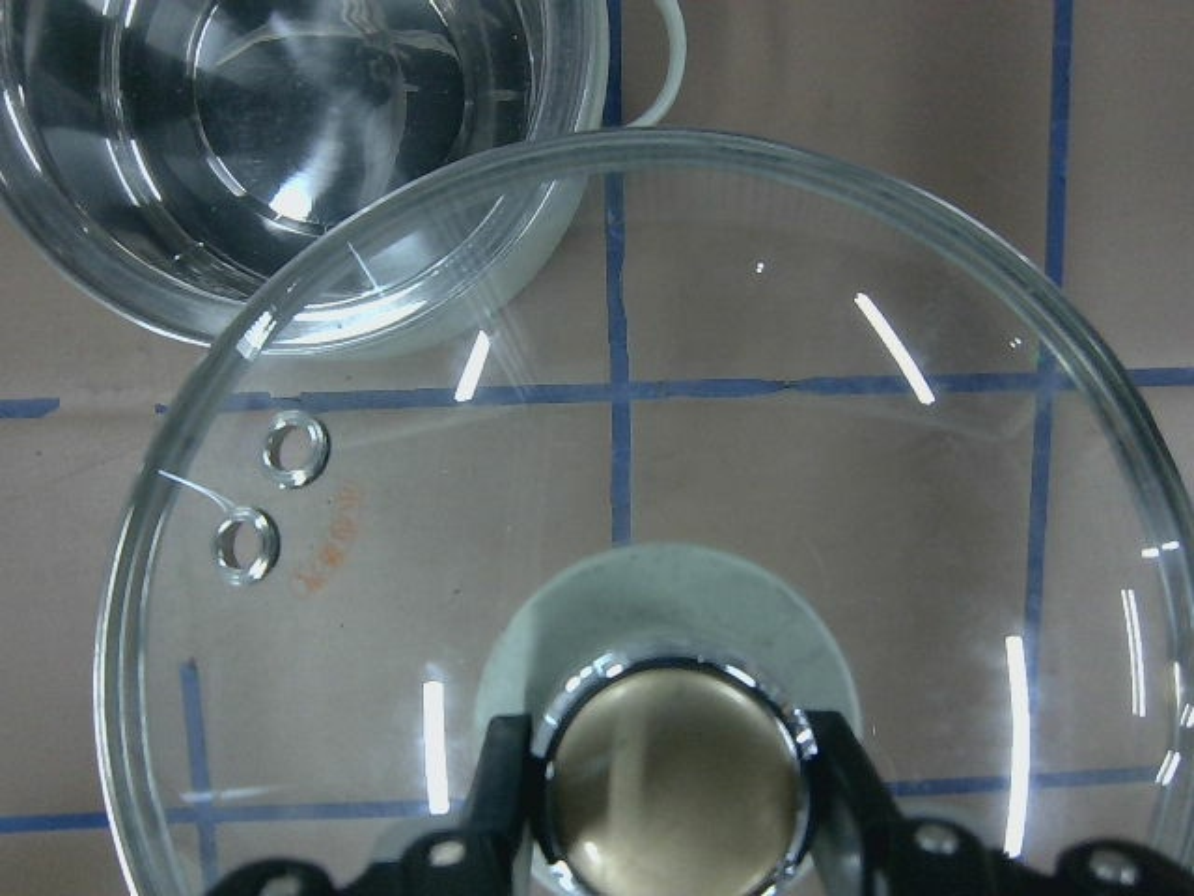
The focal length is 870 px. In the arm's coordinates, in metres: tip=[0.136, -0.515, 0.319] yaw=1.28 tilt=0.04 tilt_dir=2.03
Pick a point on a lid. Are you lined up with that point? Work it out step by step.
Lid: pixel (773, 372)
Spot straight below the gripper: (664, 760)
Offset right in the picture ≈ 0.091 m
Offset up in the picture ≈ 0.071 m
Picture right, in the arm's axes = (cos(yaw), sin(yaw)) = (cos(1.28), sin(1.28)) = (0.287, 0.958)
Picture up, in the arm's axes = (-sin(yaw), cos(yaw)) = (-0.958, 0.287)
Move = offset right × picture right + offset up × picture up = 0.091 × (0.287, 0.958) + 0.071 × (-0.958, 0.287) = (-0.042, 0.108) m
Goal = tip + move = (0.136, -0.515) + (-0.042, 0.108) = (0.094, -0.407) m
Distance to move = √((-0.042)² + 0.108²) = 0.116 m
Lined up (within 0.02 m)? 0.116 ≥ 0.02, so no
